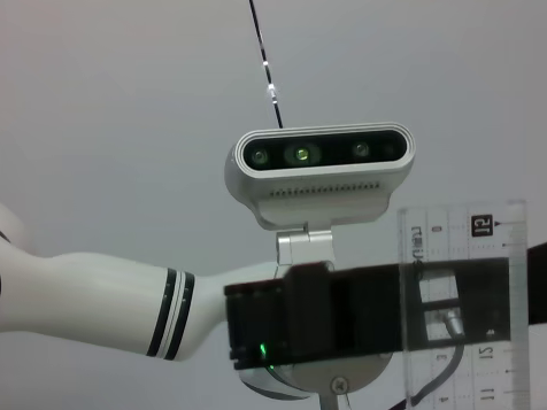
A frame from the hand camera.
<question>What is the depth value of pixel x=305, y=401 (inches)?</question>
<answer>The depth of pixel x=305, y=401 is 31.2 inches.</answer>
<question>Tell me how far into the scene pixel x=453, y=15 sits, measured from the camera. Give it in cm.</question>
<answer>The depth of pixel x=453, y=15 is 80.2 centimetres.</answer>
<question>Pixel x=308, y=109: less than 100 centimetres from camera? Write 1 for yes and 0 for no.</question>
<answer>1</answer>
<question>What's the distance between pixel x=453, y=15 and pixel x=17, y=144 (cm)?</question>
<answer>Straight-line distance, pixel x=453, y=15 to pixel x=17, y=144: 51.2 centimetres.</answer>
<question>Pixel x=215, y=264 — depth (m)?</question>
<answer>The distance from the camera to pixel x=215, y=264 is 0.794 metres.</answer>
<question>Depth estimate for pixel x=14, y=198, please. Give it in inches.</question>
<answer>The camera sees pixel x=14, y=198 at a depth of 31.0 inches.</answer>
